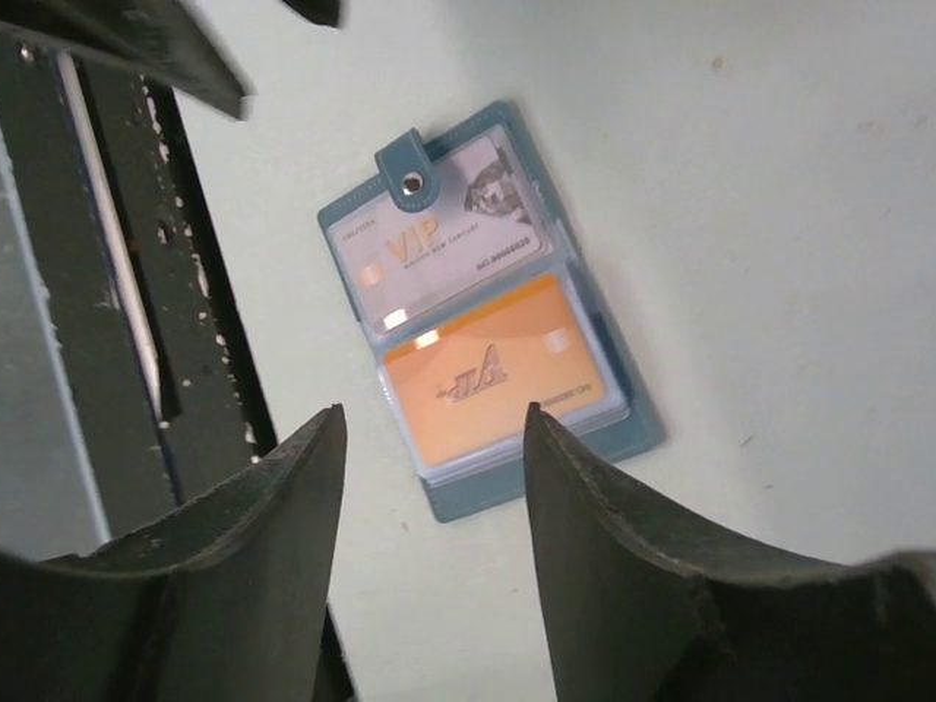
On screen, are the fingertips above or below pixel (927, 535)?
above

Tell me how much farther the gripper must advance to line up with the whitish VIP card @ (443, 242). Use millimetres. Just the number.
131

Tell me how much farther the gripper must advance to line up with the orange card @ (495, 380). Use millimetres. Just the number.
74

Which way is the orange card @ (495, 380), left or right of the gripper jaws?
right

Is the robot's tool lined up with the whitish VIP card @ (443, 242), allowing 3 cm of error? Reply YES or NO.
NO

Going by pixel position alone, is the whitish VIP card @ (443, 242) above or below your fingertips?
above

